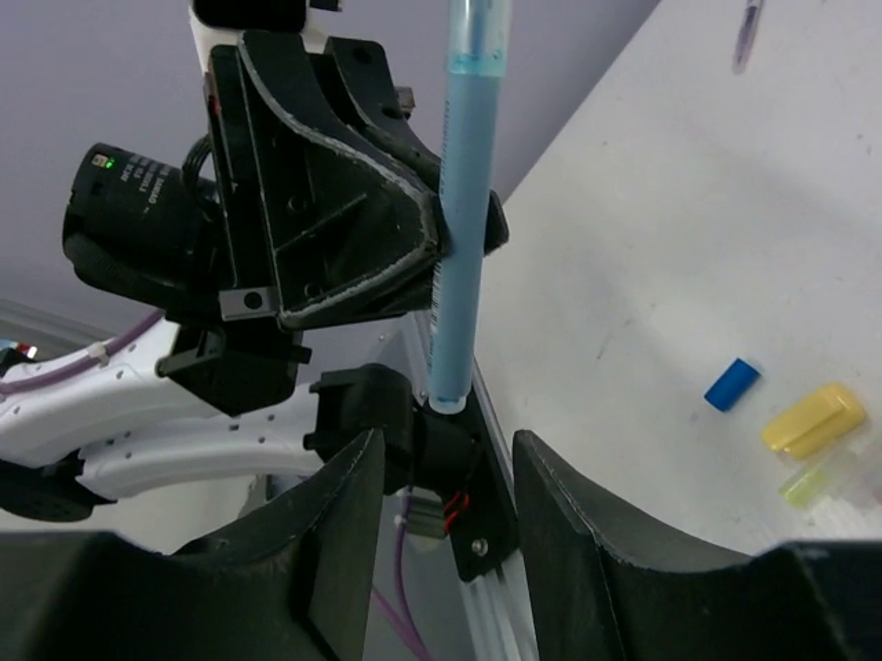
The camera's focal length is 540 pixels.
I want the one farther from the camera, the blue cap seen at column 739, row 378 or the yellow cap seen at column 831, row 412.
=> The blue cap sits farther back.
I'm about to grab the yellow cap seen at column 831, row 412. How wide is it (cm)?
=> Around 2.3 cm, I'd say.
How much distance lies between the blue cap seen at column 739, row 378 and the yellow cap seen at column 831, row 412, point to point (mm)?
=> That's roughly 56 mm.
